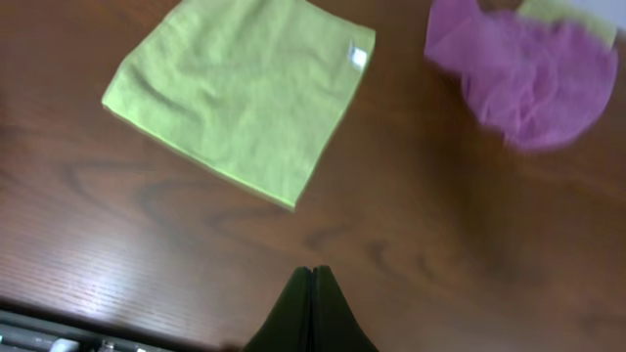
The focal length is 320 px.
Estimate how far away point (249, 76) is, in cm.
46.0
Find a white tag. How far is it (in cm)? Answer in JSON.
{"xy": [357, 53], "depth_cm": 49.9}
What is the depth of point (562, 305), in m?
0.51
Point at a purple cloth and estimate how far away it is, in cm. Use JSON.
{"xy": [535, 67], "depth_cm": 48.1}
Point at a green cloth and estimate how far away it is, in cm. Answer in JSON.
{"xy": [236, 82], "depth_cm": 45.4}
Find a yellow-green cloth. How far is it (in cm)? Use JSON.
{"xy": [542, 14], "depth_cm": 56.2}
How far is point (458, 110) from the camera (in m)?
0.52
